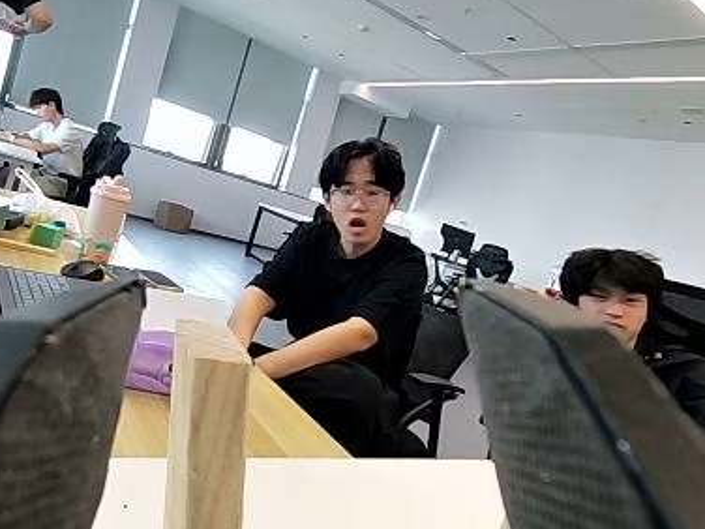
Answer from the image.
- Estimate the real-world distance between the surface at (44, 456) and the surface at (274, 402).
- 73.7 cm
- From this vantage point, how far off is the surface at (30, 239)?
- 110.7 cm
- is the surface at (44, 456) nearer to camera compared to the surface at (274, 402)
- yes
- Between the surface at (29, 359) and the surface at (12, 346), how far is it?
- 0.3 cm
- Tell me: the surface at (310, 227) or the surface at (12, 346), which is nearer the camera?
- the surface at (12, 346)
- How far is the surface at (29, 359) from where the picture was taken?
- 6.1 cm
- In this picture, how far from the camera is the surface at (585, 349)?
- 7.0 cm
- Tell me the distance between the surface at (585, 349) and the surface at (310, 227).
- 143.3 cm
